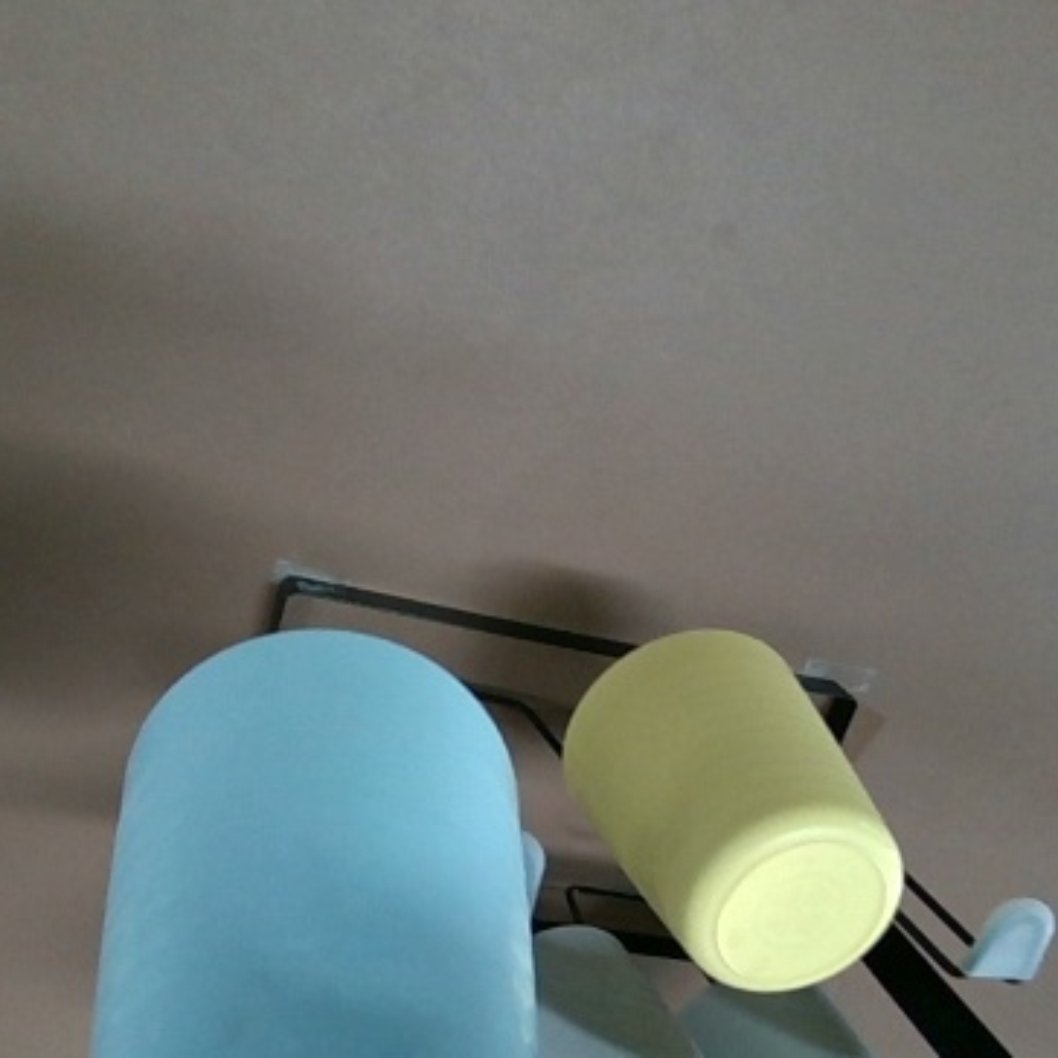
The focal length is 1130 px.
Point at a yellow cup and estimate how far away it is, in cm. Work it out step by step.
Position in the image: (719, 789)
Edges: (629, 654), (839, 968)
Size in pixels = sqrt((839 - 629)^2 + (968 - 654)^2) = 378 px
Real size ≈ 9.8 cm
Depth = focal length * real size / size in pixels = 1130 * 9.8 / 378 = 29.3 cm
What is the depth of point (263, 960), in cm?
13.1
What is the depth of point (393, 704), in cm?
16.6
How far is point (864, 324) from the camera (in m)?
0.383
